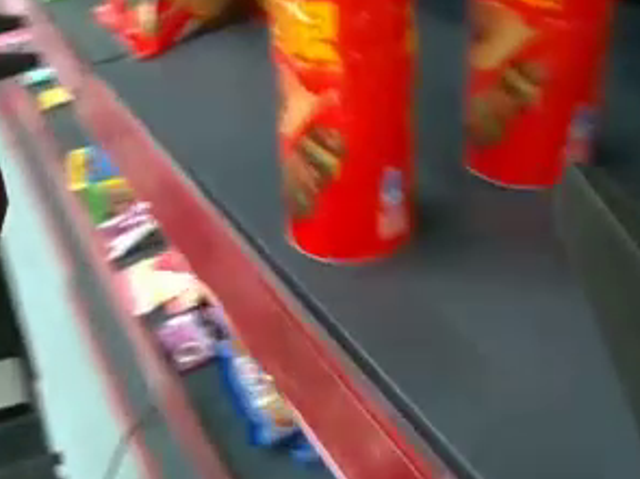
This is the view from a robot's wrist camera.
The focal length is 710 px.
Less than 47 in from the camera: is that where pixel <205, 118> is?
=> Yes
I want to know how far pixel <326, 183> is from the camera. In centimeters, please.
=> Approx. 33.5 cm
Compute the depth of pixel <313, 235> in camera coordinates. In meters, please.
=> Approx. 0.360 m
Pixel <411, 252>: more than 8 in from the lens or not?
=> Yes
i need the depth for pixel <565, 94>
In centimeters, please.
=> Approx. 36.7 cm
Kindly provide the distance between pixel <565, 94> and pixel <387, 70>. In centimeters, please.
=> Approx. 11.1 cm
